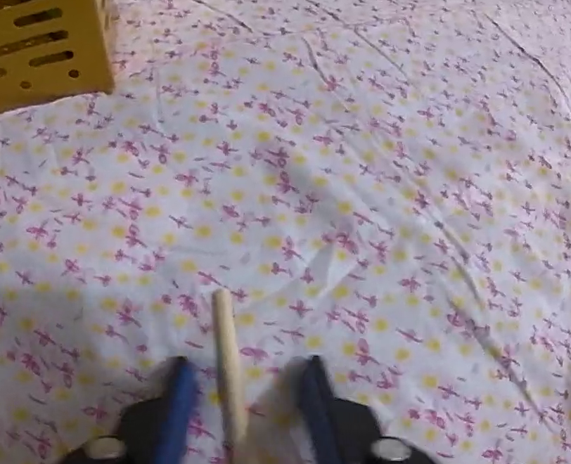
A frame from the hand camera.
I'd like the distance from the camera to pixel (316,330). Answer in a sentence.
Seen from the camera, pixel (316,330) lies at a depth of 13.1 cm.
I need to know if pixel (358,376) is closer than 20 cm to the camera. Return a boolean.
true
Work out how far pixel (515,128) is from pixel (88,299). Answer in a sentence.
The distance of pixel (515,128) from pixel (88,299) is about 20.1 cm.
